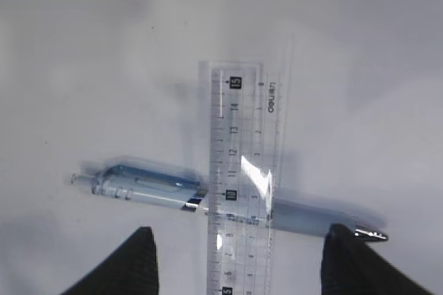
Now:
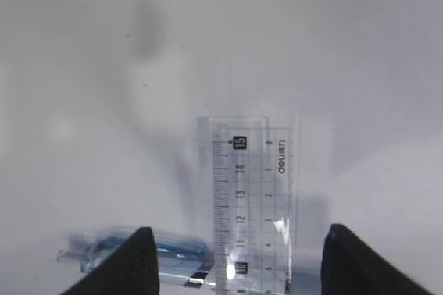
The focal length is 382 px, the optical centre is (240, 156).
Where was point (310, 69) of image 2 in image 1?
[302, 20]
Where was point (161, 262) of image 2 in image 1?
[161, 187]
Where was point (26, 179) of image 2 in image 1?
[43, 109]
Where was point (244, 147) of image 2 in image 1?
[239, 87]
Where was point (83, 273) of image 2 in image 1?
[93, 195]
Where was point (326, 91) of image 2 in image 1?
[314, 42]
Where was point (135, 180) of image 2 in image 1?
[140, 115]
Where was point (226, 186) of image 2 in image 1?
[222, 121]
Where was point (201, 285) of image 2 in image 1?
[195, 209]
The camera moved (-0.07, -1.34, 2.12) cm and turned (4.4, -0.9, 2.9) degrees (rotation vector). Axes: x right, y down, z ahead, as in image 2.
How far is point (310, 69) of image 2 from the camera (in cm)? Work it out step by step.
In image 1: (302, 20)
Lens distortion: small
Corrected for the turn = (302, 20) rotated by (-4.4, 0.9, -2.9) degrees = (301, 49)
Parallax in y = 49 − 69 = -20 px
Pixels from centre = 49 − 156 = -107 px
Depth = (focal length × move down − pixels from centre × move ahead) ÷ parallax = (382 × (-1.34) − (-107) × 2.12) ÷ (-20) = (-511.88 − (-226.84)) ÷ (-20) = -285.04 ÷ (-20) = 14.3 cm
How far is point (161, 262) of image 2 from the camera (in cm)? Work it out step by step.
In image 1: (161, 187)
Lens distortion: small
Corrected for the turn = (161, 187) rotated by (-4.4, 0.9, -2.9) degrees = (169, 220)
Parallax in y = 220 − 262 = -42 px
Pixels from centre = 220 − 156 = 64 px
Depth = (focal length × move down − pixels from centre × move ahead) ÷ parallax = (382 × (-1.34) − 64 × 2.12) ÷ (-42) = (-511.88 − 135.68) ÷ (-42) = -647.56 ÷ (-42) = 15.4 cm
